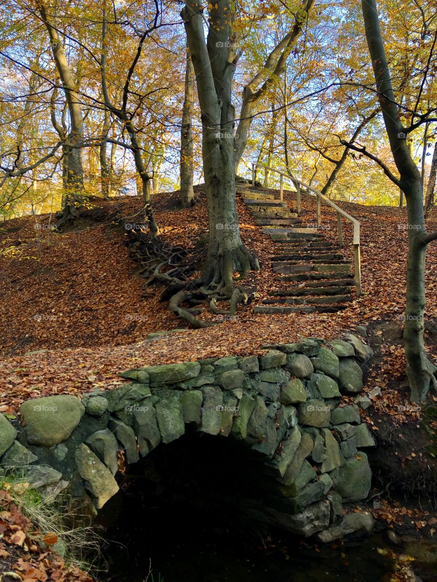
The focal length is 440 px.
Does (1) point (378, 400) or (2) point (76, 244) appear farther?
(2) point (76, 244)

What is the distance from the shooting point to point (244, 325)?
6.80 metres

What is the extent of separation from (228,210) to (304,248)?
2220mm

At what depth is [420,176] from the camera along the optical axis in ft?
18.0

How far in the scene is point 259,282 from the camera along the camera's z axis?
8555 millimetres

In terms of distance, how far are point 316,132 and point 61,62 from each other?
1073 centimetres

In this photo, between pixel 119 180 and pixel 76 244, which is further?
pixel 76 244

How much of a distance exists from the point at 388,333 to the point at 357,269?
53.2 inches

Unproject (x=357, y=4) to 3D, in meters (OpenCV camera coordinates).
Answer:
(4.38, -9.05, 13.90)

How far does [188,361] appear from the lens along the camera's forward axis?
4.95m

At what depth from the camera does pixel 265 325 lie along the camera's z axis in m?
6.69

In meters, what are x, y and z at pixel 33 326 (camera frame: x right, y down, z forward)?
(-4.08, 0.79, 9.72)

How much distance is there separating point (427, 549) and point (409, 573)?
46 centimetres

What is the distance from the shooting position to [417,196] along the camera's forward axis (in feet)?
18.2

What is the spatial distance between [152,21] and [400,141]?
16.0 feet

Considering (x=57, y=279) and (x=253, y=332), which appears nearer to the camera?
(x=253, y=332)

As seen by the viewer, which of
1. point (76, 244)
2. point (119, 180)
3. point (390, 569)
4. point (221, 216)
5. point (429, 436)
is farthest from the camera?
point (76, 244)

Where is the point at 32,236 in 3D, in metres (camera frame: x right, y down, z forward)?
(-6.53, -1.93, 15.46)

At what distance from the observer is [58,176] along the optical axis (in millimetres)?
10359

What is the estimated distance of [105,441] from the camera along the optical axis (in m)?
3.88

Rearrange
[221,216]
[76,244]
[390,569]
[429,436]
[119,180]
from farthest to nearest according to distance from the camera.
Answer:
[76,244] > [119,180] > [221,216] > [429,436] > [390,569]

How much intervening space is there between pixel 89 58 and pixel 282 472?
385 inches

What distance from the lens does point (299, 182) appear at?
10.8m
